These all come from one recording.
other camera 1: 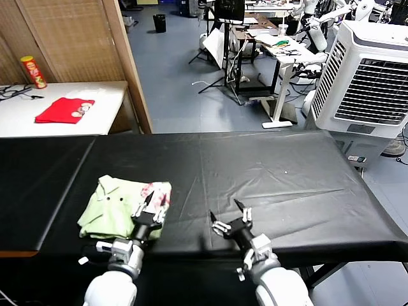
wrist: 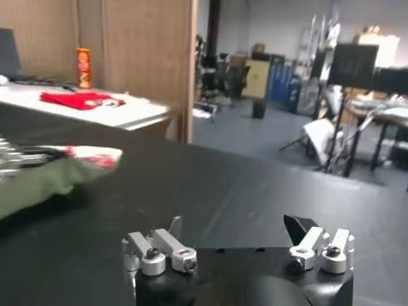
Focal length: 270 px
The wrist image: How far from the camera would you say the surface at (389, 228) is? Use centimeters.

43cm.

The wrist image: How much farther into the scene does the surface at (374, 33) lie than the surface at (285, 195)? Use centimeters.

554cm.

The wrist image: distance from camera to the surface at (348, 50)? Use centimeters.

199cm.

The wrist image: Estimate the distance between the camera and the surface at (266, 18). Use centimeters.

709cm.

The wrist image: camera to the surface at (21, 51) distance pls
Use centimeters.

189cm.

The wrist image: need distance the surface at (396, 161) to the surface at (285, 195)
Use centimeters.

371cm.

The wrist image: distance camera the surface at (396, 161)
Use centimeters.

338cm.

